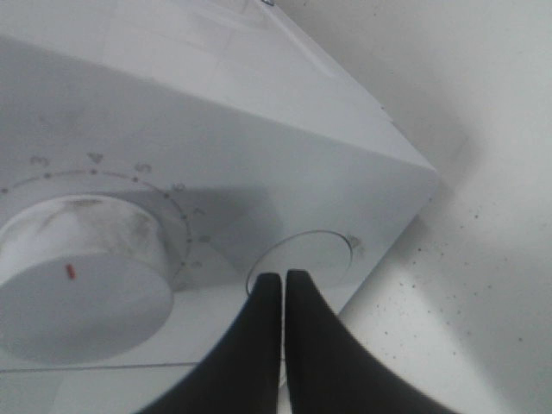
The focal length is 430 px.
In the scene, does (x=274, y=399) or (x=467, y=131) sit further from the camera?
(x=467, y=131)

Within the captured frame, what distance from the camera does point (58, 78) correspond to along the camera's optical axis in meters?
0.07

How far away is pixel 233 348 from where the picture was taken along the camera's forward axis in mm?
78

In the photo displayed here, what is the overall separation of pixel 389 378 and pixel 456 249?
0.299 ft

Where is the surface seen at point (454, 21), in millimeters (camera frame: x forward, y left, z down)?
(179, -74, -70)

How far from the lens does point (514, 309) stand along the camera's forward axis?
0.429ft

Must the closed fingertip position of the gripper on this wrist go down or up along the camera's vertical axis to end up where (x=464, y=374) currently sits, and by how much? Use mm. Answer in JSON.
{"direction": "down", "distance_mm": 27}

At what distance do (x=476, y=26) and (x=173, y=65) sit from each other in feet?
0.43

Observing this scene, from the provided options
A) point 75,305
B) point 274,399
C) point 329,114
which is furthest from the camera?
point 329,114

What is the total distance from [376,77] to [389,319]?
0.376ft

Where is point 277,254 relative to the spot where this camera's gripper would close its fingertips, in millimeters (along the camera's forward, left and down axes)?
(3, 0, -13)

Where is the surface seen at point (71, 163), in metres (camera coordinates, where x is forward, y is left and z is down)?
(0.085, 0.040, -0.006)

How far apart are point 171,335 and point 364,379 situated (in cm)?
7.5

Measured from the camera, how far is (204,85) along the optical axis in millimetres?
93

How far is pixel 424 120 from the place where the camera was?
0.18 m

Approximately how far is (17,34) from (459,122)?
14.5 centimetres

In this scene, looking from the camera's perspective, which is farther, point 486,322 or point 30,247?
point 486,322

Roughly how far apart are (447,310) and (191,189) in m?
0.10

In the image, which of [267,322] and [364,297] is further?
[364,297]

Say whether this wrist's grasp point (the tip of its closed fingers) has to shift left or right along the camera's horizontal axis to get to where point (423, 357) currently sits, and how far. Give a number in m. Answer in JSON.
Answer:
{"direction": "right", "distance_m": 0.051}

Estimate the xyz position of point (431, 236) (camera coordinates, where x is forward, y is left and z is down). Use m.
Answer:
(0.161, -0.058, 0.017)

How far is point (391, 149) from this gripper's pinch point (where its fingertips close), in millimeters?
55

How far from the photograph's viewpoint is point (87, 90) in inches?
3.08

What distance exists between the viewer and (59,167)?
0.278ft

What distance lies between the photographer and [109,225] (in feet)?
0.29

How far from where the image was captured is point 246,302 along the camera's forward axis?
98 mm

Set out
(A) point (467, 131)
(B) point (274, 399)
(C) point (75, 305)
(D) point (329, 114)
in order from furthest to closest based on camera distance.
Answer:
1. (A) point (467, 131)
2. (D) point (329, 114)
3. (C) point (75, 305)
4. (B) point (274, 399)
